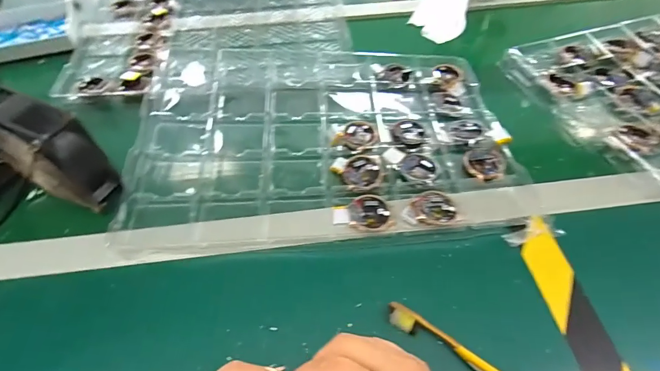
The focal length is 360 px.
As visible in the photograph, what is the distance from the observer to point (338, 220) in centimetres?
37.9

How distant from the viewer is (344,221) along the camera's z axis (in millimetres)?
378

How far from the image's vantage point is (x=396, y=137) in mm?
452

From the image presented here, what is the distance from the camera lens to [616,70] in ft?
1.75

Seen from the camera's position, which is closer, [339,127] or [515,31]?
[339,127]

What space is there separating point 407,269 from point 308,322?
4.19 inches

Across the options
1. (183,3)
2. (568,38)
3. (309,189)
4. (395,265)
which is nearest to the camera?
(395,265)

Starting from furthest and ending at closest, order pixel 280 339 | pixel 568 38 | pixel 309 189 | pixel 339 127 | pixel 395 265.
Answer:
1. pixel 568 38
2. pixel 339 127
3. pixel 309 189
4. pixel 395 265
5. pixel 280 339

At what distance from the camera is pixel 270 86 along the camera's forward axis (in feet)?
1.61

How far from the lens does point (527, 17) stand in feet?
2.78

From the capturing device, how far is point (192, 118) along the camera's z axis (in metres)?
0.46

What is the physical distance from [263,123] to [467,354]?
34.3cm

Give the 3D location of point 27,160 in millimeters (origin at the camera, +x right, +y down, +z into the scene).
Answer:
(-293, -24, 349)

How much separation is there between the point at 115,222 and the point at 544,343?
16.72 inches

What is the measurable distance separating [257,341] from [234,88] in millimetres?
330

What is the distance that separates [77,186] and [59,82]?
0.817 feet

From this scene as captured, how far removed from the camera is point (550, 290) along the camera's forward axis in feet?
1.10

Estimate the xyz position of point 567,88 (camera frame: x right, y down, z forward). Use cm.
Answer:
(33.6, -13.7, 51.1)

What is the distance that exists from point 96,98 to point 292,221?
36.3 centimetres

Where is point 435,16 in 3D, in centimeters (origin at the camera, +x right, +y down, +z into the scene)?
(18.9, -30.2, 64.3)

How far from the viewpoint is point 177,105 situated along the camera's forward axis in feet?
1.56

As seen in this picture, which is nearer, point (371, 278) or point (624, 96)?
point (371, 278)

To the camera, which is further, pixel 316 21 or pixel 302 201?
pixel 316 21
